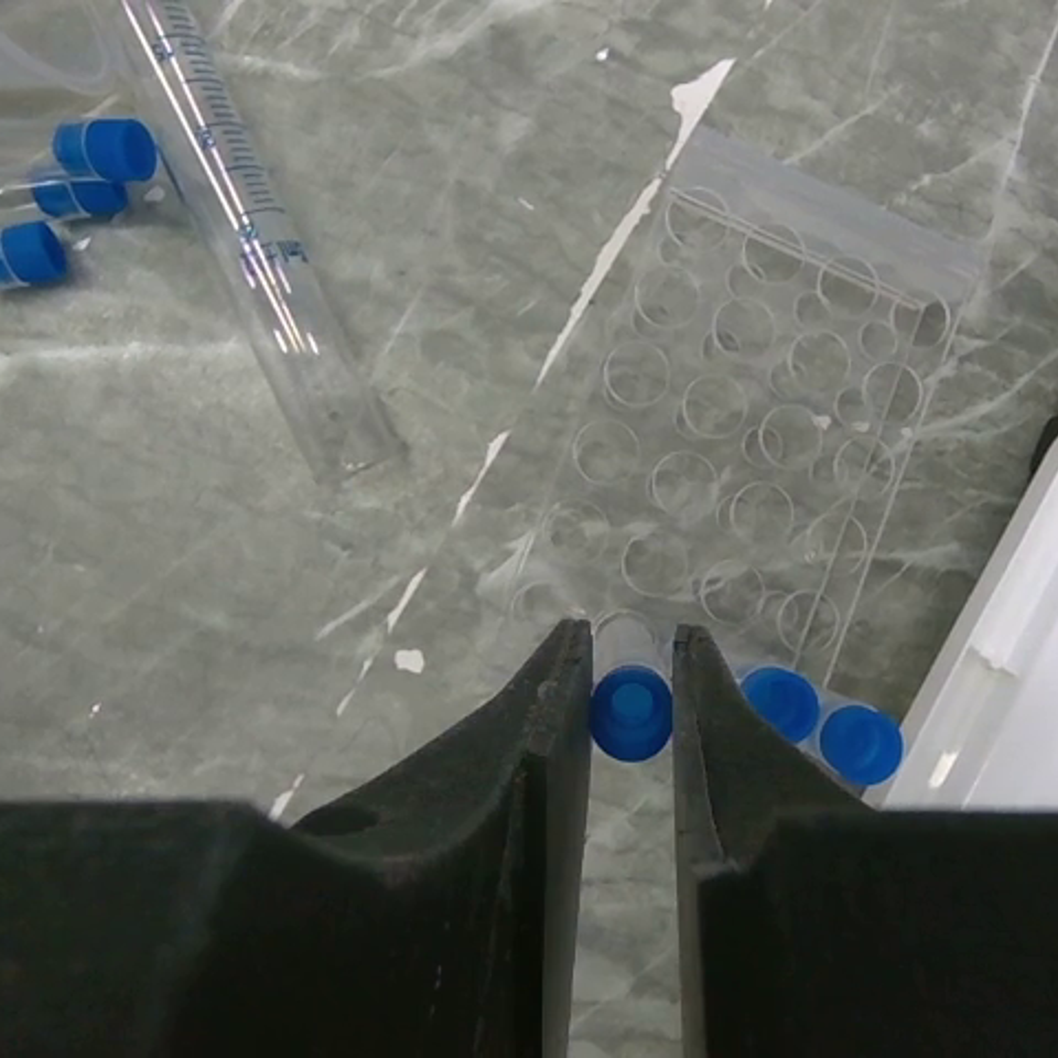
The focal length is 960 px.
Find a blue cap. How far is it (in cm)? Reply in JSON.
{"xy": [629, 706], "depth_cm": 13.8}
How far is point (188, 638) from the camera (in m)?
0.23
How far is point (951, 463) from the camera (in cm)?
26.0
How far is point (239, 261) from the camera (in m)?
0.22
